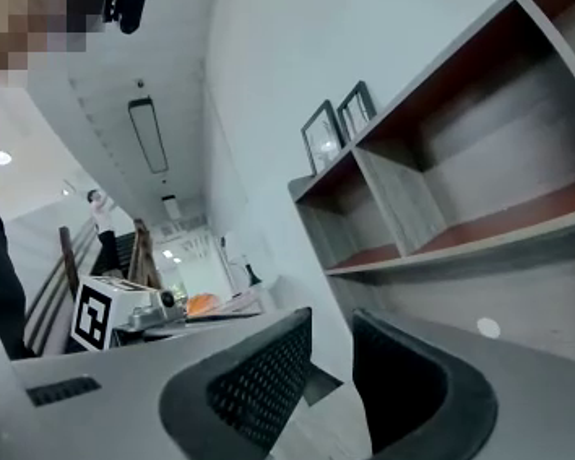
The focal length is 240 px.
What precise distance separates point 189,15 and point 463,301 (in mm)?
2187

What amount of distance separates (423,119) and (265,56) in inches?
29.66

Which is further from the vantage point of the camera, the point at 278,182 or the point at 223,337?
the point at 278,182

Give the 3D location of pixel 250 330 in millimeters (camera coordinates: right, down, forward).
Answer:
(-15, 39, 96)

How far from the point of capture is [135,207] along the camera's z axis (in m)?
3.975

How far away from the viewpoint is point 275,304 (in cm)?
198.8

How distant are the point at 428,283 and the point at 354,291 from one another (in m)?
0.215

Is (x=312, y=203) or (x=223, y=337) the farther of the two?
(x=312, y=203)

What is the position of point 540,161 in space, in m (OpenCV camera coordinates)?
(0.343, -0.082, 0.221)

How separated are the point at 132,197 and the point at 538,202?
4.511 meters

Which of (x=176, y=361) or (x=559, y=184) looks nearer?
(x=176, y=361)

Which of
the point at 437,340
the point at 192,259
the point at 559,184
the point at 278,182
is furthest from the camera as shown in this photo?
the point at 192,259

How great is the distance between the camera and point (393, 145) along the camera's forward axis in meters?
0.408

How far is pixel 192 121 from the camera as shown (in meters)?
2.564

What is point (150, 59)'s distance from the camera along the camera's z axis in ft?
5.238

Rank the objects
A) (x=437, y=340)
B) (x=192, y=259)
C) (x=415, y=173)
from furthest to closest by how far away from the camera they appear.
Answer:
(x=192, y=259) → (x=415, y=173) → (x=437, y=340)

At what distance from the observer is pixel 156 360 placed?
0.075 m

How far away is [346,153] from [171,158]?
330.1 centimetres

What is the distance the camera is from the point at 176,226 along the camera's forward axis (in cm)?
490.0

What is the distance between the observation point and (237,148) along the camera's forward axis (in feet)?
4.989

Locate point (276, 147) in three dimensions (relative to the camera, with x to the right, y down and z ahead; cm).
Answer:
(-5.0, -34.0, 98.1)

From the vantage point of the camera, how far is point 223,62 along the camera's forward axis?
1.339 metres

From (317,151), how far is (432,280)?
45.2 centimetres
